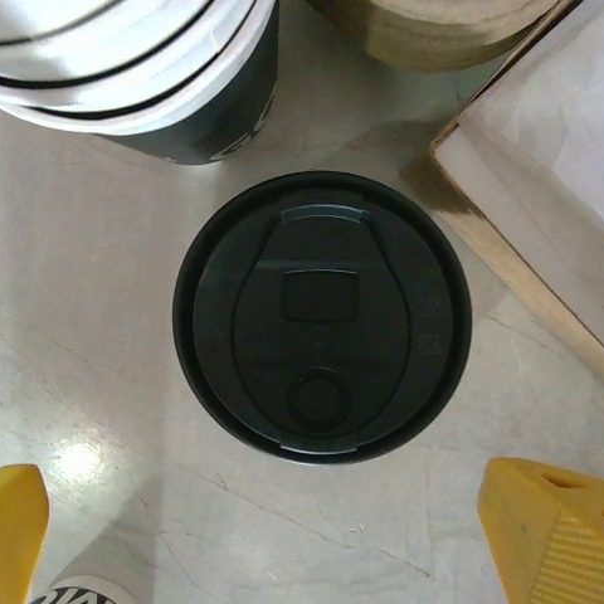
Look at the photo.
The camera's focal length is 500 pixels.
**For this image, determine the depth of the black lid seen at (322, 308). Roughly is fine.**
That's 14 centimeters.

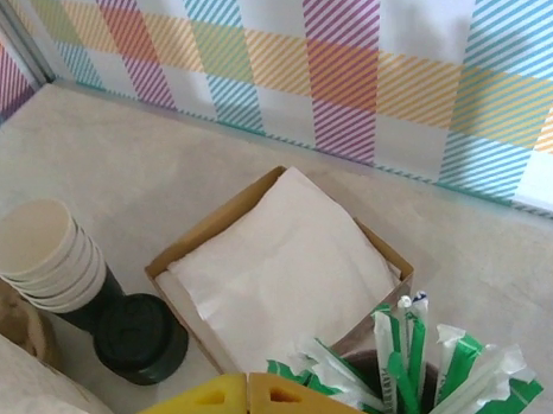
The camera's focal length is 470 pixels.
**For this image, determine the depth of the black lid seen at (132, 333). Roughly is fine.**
That's 48 centimeters.

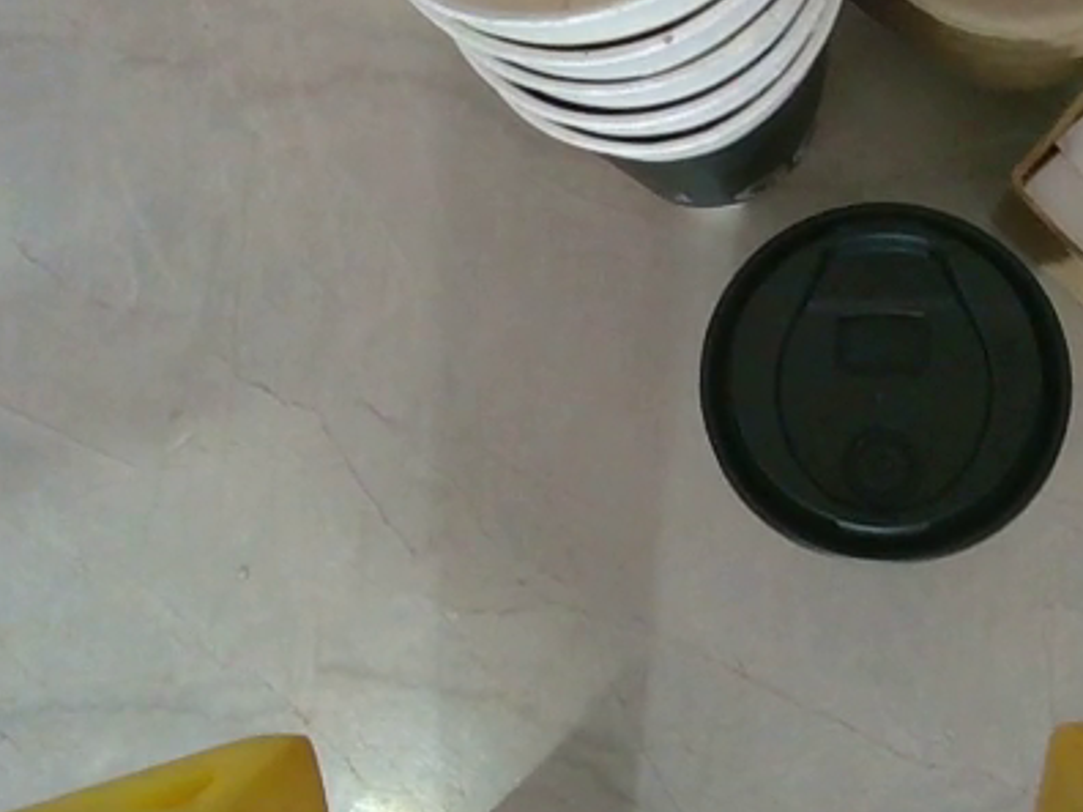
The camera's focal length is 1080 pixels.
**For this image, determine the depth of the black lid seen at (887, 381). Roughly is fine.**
That's 25 centimeters.

